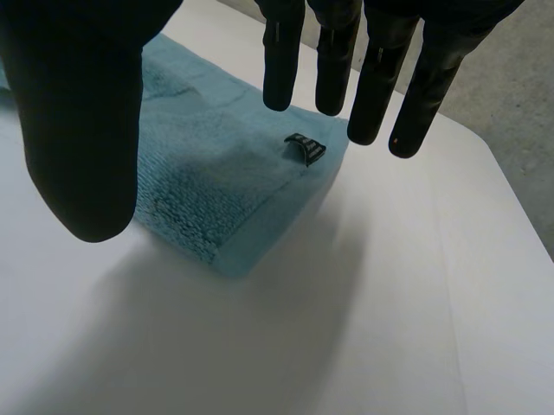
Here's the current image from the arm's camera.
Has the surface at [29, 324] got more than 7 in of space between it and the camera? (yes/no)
no
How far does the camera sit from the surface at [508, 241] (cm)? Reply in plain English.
Measured from the camera, the surface at [508, 241] is 30.5 cm away.
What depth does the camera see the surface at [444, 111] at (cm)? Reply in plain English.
The camera sees the surface at [444, 111] at a depth of 59.9 cm.
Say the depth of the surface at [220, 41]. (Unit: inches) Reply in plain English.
Seen from the camera, the surface at [220, 41] lies at a depth of 17.7 in.
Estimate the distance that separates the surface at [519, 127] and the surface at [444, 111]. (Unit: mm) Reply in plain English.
The Euclidean distance from the surface at [519, 127] to the surface at [444, 111] measures 127 mm.
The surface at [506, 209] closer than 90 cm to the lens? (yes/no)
yes
